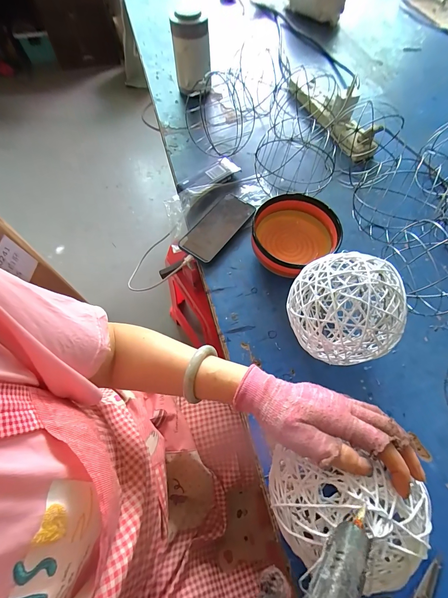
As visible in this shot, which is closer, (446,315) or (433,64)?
(446,315)

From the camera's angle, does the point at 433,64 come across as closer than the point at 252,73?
No

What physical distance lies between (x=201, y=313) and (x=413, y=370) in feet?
1.62

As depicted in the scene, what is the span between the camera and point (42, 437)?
21.3cm

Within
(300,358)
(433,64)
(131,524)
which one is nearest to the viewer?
(131,524)

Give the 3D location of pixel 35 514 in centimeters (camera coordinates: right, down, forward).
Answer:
(-12.6, 14.3, 18.7)

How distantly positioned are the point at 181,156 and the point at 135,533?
0.71 metres

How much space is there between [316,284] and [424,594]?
378 millimetres

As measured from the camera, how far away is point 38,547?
186 millimetres

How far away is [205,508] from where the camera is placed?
1.651 ft

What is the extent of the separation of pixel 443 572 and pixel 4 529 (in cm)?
47.0

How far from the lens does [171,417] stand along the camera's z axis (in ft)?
1.59

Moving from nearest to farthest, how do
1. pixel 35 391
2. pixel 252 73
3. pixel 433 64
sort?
pixel 35 391 → pixel 252 73 → pixel 433 64

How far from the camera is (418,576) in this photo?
0.33 meters

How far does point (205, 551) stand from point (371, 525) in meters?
0.39

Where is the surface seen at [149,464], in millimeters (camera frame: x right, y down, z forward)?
(-107, 239, 406)

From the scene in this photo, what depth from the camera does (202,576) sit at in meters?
0.46

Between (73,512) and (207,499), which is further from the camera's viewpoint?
(207,499)

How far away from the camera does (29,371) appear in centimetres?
23.4

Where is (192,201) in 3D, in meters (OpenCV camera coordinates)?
(-0.064, -0.200, 0.580)

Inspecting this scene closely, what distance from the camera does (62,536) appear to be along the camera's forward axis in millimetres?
197

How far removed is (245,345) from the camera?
45.8 centimetres

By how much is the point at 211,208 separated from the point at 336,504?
1.686ft
